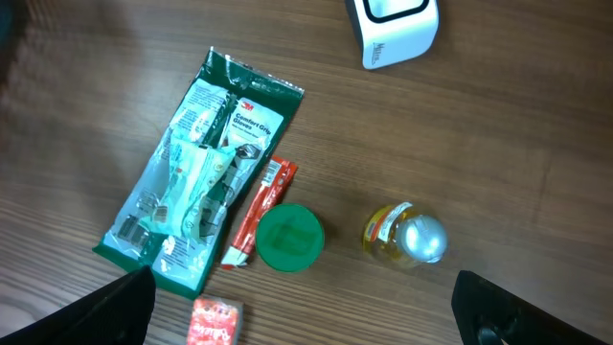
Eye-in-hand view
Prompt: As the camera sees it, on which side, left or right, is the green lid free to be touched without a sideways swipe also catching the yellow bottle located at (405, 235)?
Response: left

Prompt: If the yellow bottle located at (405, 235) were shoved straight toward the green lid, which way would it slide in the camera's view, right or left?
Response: left

